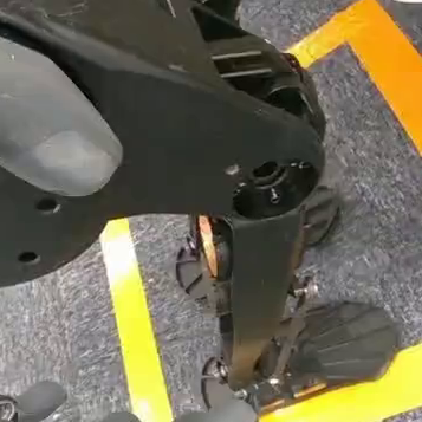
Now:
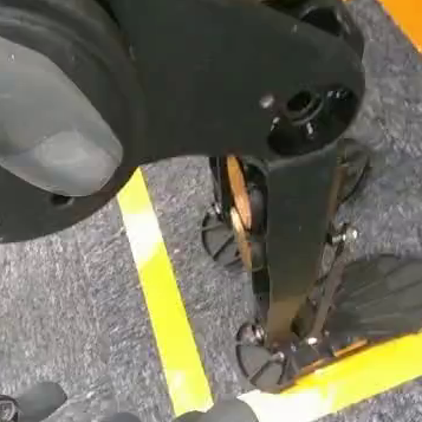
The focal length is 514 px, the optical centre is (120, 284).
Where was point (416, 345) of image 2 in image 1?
[372, 392]
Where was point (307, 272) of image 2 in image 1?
[270, 319]
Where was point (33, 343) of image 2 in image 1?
[4, 360]
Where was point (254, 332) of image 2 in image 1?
[219, 369]
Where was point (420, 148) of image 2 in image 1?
[387, 202]
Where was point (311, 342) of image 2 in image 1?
[273, 382]
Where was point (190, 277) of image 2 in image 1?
[163, 307]
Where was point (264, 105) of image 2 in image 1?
[229, 173]
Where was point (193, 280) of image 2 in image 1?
[165, 311]
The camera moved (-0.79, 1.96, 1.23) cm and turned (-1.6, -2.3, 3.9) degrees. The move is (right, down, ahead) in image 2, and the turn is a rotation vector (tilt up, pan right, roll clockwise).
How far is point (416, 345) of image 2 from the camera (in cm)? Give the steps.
Same point in image 1: (372, 392)
Lens distortion: small
Without the rotation = (372, 392) rotated by (1.6, 2.3, -3.9) degrees = (403, 361)
Parallax in y = 361 - 345 = 16 px
Pixels from centre = 361 - 284 = 77 px
Depth = (focal length · move down - pixels from centre · move ahead) / parallax = (514 · 1.96 - 77 · 1.23) / 16 = (1007.44 - 94.71) / 16 = 912.73 / 16 = 57.0 cm
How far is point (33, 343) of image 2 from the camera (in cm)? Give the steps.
Same point in image 1: (4, 360)
Lens distortion: small
Without the rotation = (4, 360) rotated by (1.6, 2.3, -3.9) degrees = (31, 352)
Parallax in y = 352 - 343 = 9 px, too small to triangulate
Estimated depth ≈ 98.4 cm
